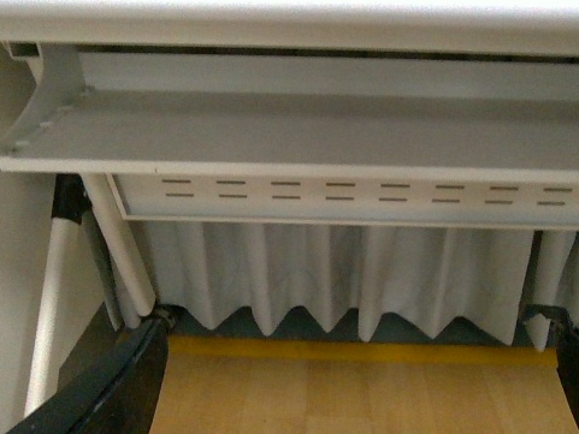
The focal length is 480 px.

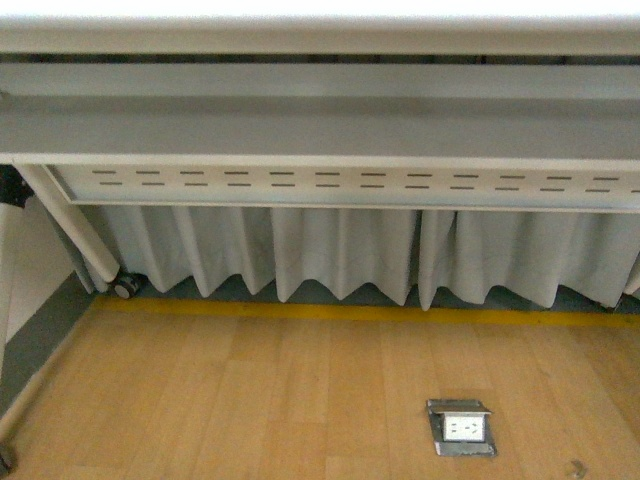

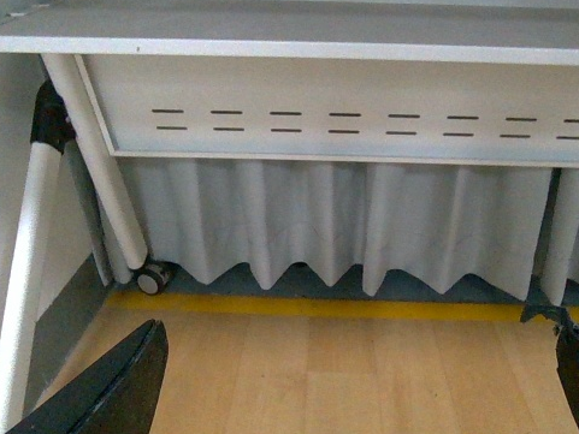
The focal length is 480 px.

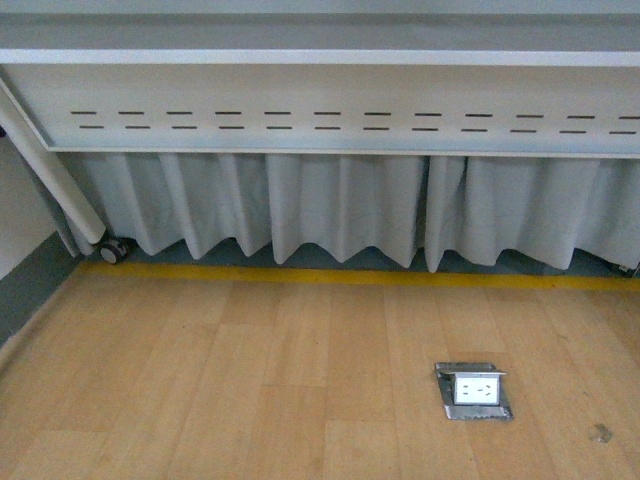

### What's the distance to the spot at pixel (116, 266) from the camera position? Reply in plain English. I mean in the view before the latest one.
The spot at pixel (116, 266) sits about 0.945 m away.

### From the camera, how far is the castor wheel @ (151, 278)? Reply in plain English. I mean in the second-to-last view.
Estimated at 0.939 m.

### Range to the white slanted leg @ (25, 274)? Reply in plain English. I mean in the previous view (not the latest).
Looks like 0.632 m.

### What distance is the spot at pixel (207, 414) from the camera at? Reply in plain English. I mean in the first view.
Depth: 0.826 m.

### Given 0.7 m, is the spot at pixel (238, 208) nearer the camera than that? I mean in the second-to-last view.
no

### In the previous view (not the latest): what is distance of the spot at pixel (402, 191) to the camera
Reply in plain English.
That's 0.848 m.

